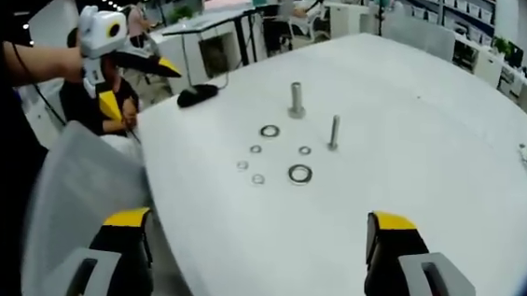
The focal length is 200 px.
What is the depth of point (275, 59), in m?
0.648
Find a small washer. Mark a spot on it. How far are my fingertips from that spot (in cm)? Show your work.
Where the fingertips would meet: pixel (257, 218), depth ~ 12.5 cm
Small washer: pixel (297, 168), depth ~ 27.5 cm
Ahead = object depth - fingertip depth = 27.5 - 12.5 = 15.0 cm
Right of the fingertips ~ 6.1 cm
Down from the fingertips ~ -0.4 cm
Total distance = sqrt(ahead**2 + right**2 + down**2) = sqrt(15.0**2 + 6.1**2 + (-0.4)**2) = 16.2 cm
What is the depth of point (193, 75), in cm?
194.1
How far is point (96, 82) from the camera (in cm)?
23.5
